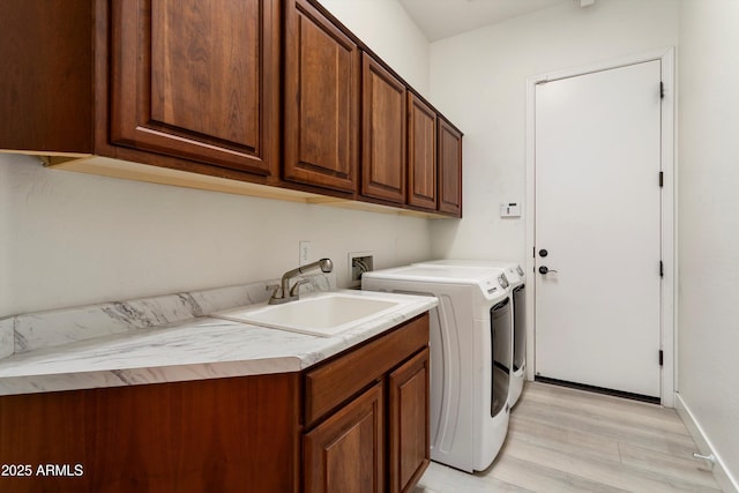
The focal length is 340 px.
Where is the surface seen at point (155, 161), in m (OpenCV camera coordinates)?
(-0.51, -0.21, 0.82)

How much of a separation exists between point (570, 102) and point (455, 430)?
2.46 metres

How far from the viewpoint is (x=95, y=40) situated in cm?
70

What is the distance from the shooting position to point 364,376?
1064mm

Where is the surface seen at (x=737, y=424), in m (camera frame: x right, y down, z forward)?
(1.48, 0.72, 1.38)

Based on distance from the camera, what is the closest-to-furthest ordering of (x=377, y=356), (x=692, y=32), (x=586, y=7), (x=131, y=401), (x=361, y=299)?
(x=131, y=401)
(x=377, y=356)
(x=361, y=299)
(x=692, y=32)
(x=586, y=7)

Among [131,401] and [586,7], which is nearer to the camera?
[131,401]

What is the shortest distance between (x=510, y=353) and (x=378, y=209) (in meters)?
1.17

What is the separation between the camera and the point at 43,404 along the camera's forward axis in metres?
0.69

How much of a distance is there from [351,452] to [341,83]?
134cm

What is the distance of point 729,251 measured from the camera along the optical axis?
4.83 feet

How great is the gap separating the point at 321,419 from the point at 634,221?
256cm

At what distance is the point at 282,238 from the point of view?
5.21ft

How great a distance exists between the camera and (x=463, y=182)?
3021 mm

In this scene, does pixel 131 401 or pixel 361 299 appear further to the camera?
pixel 361 299

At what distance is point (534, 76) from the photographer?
8.91 feet

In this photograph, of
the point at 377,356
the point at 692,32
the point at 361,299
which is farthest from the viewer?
the point at 692,32

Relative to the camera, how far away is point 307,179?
1247 millimetres

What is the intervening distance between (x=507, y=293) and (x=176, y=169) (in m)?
1.73

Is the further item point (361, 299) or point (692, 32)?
point (692, 32)

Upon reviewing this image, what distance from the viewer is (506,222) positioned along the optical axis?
111 inches

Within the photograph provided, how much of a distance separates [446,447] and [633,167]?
224 cm

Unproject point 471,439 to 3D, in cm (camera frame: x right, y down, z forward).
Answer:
(50, 94, 167)
